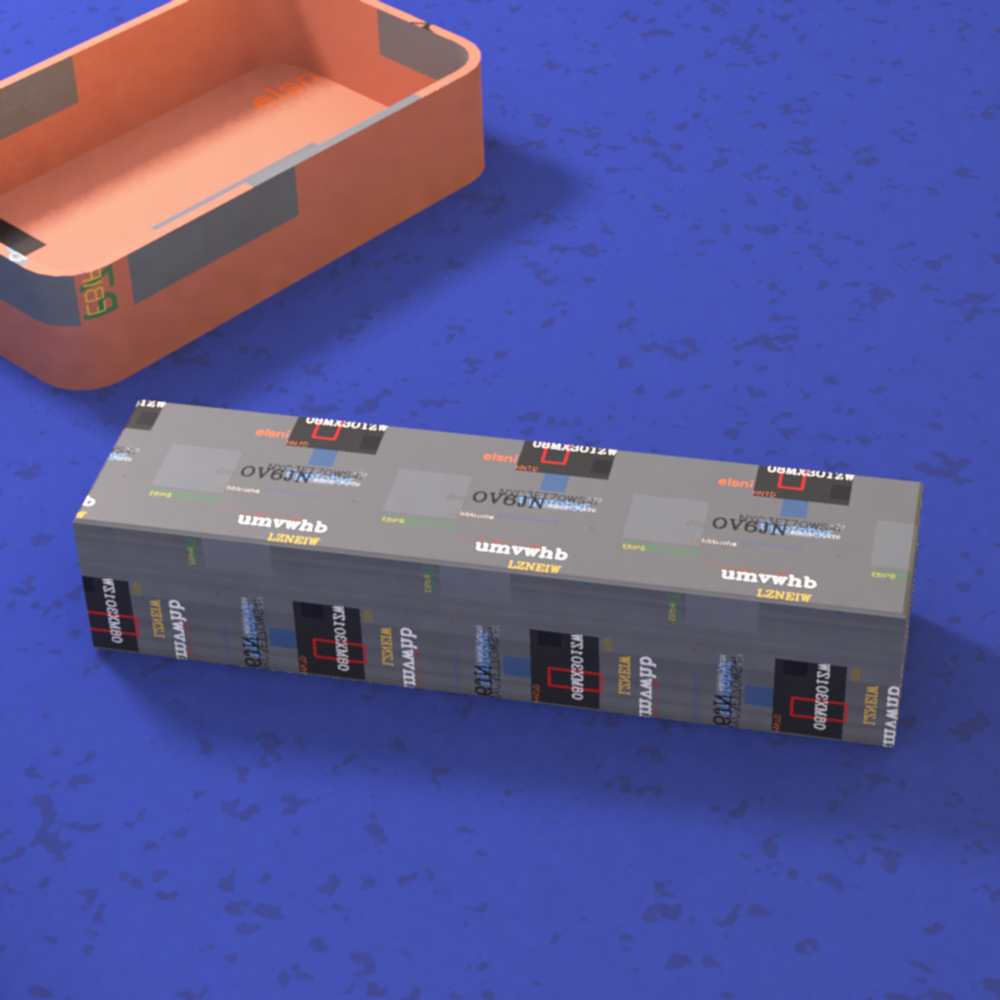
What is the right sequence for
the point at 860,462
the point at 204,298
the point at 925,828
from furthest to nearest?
the point at 204,298
the point at 860,462
the point at 925,828

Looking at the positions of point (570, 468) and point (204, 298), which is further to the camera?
point (204, 298)

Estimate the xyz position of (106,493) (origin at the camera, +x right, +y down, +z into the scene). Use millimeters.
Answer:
(-84, -1, 543)

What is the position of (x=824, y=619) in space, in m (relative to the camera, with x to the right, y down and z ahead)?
(0.065, 0.024, 0.510)

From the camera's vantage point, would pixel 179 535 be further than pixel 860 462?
No

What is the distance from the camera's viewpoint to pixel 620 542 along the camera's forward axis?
52.5cm

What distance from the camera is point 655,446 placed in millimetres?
612

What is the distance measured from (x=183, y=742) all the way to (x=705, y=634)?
11.3 cm

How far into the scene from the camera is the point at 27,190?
2.325 ft

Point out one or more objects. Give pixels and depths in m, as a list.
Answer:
- box [506,569]: 0.520 m

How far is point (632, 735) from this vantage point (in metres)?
0.53

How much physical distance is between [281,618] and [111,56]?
9.41 inches

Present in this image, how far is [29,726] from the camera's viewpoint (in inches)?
21.29

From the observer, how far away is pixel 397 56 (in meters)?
0.73

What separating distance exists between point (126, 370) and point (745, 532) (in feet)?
0.62

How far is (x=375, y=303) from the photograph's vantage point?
66.5cm

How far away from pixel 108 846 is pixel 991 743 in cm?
18.4

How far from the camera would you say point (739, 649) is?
520 millimetres
